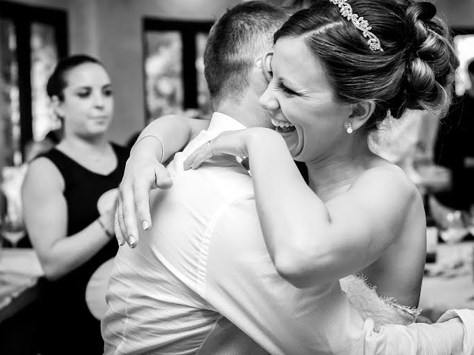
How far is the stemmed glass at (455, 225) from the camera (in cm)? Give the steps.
Opposite edges: (453, 210), (453, 243)
True size ~ 14.3 cm
Size in the image = 243 - 210 = 33 px
Focal length ~ 710 px
Depth = focal length * true size / size in the image = 710 * 14.3 / 33 = 307.7 cm
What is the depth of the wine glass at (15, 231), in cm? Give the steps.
Opposite edges: (7, 215), (7, 247)
True size ~ 15.4 cm
Size in the image = 247 - 215 = 32 px
Depth = focal length * true size / size in the image = 710 * 15.4 / 32 = 341.7 cm
